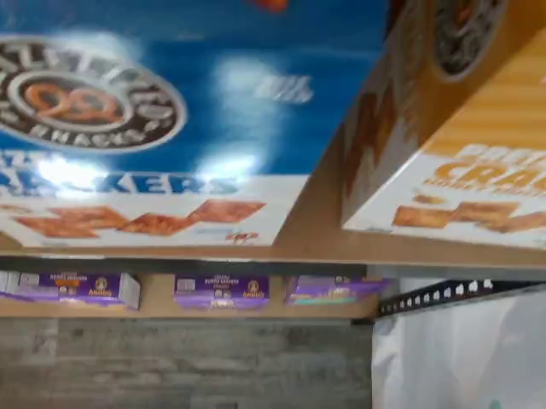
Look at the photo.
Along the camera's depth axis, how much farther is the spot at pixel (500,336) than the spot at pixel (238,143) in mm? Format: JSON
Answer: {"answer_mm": 555}
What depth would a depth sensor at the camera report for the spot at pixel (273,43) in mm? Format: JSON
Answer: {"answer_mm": 106}
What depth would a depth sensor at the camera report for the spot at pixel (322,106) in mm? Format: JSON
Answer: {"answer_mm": 130}
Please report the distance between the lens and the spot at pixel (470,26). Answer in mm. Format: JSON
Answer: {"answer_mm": 154}
